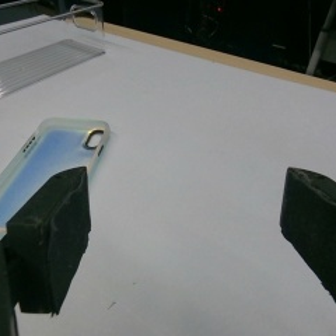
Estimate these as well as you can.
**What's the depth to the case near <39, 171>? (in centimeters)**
About 27 cm

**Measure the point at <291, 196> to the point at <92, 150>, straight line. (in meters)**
About 0.23 m

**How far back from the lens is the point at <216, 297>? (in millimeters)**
About 192 mm

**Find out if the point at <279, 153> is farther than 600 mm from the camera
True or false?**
False

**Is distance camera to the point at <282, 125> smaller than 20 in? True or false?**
True

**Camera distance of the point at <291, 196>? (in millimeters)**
About 95 mm

